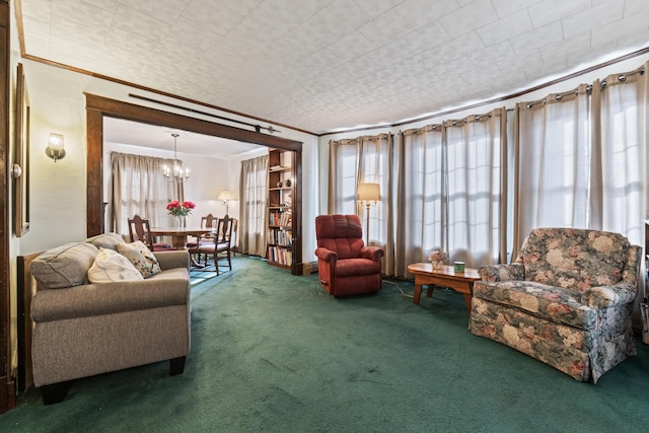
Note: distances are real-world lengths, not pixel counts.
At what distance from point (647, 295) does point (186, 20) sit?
429 cm

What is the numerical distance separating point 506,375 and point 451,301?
1649 millimetres

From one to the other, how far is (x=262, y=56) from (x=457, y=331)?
3.14 metres

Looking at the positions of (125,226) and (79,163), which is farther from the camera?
(125,226)

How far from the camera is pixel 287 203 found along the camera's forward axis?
5.54m

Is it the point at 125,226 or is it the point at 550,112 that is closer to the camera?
the point at 550,112

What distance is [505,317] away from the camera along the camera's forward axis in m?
2.31

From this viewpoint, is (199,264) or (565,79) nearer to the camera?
(565,79)

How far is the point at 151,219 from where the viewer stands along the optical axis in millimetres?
6656

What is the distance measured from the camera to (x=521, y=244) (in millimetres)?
3295

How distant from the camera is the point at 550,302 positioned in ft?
6.60

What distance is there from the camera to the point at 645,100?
2457mm

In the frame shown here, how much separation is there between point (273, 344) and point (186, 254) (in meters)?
1.55

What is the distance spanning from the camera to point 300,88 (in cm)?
337

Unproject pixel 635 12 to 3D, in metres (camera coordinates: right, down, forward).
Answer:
(2.26, -1.48, 2.06)

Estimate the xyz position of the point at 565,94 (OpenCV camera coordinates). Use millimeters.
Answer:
(2546, -1286, 2988)

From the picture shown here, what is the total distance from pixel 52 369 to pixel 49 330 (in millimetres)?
219

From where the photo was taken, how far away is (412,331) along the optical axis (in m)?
2.61

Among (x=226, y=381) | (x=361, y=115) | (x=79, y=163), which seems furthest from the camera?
(x=361, y=115)

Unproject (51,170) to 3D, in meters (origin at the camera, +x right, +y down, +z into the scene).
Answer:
(-2.60, -0.43, 2.69)

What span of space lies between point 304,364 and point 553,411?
1473mm

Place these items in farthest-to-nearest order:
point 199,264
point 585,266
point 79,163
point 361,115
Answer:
point 199,264
point 361,115
point 79,163
point 585,266

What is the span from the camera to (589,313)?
182 centimetres
